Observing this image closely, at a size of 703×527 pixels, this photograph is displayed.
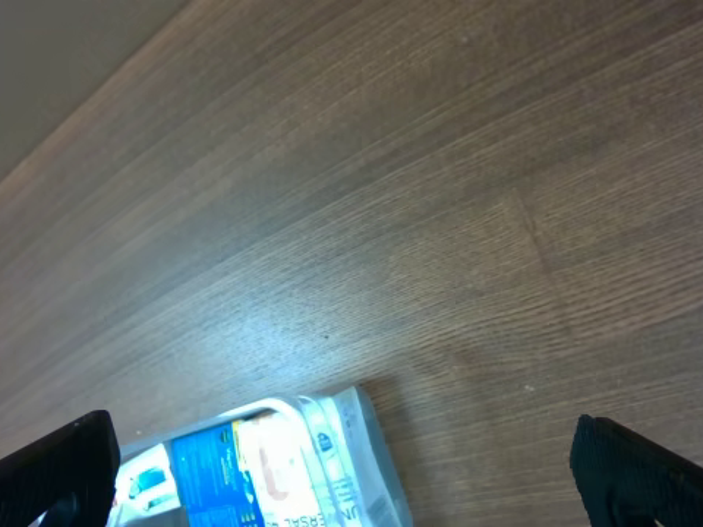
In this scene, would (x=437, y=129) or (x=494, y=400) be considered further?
(x=437, y=129)

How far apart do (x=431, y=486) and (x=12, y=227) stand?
1.728 ft

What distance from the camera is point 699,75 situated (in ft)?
0.807

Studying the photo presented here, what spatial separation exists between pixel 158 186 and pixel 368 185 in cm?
21.0

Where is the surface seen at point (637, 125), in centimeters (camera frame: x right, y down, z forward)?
(15.8, -7.7, 25.8)

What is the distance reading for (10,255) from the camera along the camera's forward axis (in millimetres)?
538

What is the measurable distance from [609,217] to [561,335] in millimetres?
72

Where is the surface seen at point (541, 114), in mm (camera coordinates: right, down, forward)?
(114, -89, 282)

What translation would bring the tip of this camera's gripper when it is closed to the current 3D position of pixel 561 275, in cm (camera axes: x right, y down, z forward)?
(12.1, -2.7, 17.9)

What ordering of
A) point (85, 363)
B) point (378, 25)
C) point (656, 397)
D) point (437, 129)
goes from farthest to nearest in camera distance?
point (85, 363) → point (378, 25) → point (437, 129) → point (656, 397)

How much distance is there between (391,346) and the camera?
0.321 meters

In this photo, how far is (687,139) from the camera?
0.812ft

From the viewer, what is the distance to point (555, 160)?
277 mm

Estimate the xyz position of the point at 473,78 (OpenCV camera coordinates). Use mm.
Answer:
(78, -118, 301)

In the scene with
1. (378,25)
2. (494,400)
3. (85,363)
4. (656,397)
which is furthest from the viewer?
(85,363)

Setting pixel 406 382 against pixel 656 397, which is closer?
pixel 656 397

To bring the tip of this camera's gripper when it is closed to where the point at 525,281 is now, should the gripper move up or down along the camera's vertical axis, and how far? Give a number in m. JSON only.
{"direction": "up", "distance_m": 0.024}

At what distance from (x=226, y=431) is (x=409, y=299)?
158mm

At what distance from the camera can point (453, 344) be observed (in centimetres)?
30.2

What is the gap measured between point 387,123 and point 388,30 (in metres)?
0.066

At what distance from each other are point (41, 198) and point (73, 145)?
2.93 inches

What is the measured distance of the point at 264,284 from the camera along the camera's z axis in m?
0.372

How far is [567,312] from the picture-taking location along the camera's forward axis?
0.893 feet

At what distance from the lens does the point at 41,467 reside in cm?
7.2

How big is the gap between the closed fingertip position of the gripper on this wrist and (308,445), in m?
0.213

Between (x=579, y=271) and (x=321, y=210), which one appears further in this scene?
(x=321, y=210)

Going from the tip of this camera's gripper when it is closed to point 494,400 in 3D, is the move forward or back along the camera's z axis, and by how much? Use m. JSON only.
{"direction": "forward", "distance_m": 0.195}
